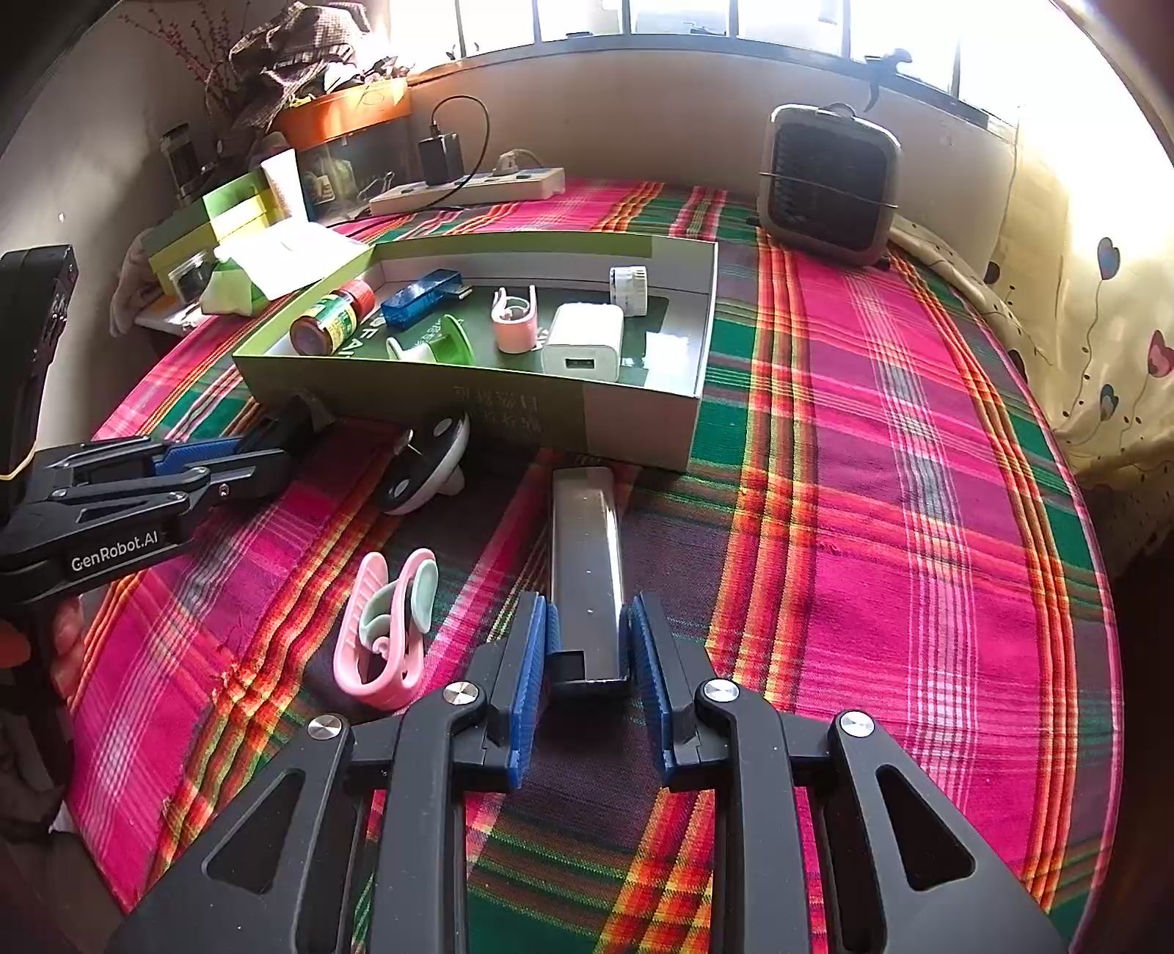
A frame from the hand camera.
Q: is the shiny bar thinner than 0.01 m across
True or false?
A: false
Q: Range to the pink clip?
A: It's about 0.116 m away.
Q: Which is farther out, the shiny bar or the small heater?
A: The small heater is farther.
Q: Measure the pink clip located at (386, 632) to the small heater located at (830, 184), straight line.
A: Close to 0.406 m.
